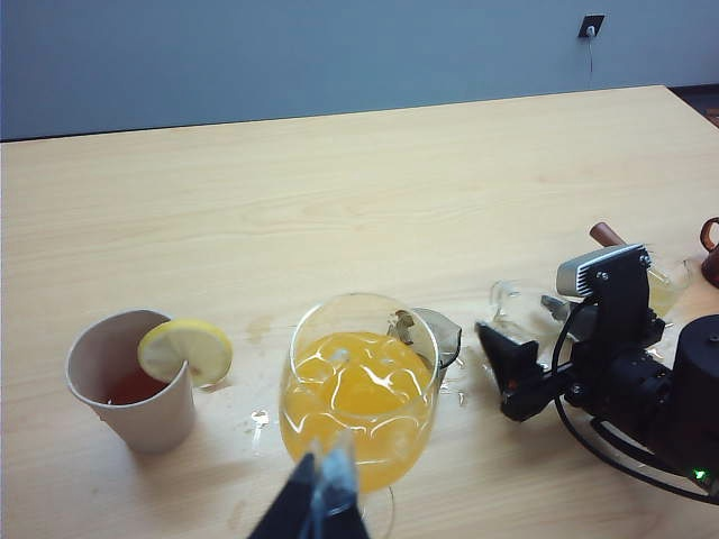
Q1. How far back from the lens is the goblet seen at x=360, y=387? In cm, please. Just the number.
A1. 24.1

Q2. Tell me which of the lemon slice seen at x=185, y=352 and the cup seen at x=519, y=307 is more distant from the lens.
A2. cup

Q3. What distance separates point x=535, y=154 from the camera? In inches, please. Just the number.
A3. 27.1

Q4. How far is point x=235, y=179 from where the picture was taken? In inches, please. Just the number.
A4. 23.8

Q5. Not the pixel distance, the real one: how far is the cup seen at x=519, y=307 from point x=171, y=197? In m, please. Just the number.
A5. 0.396

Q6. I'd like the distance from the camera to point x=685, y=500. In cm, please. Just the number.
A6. 38.9

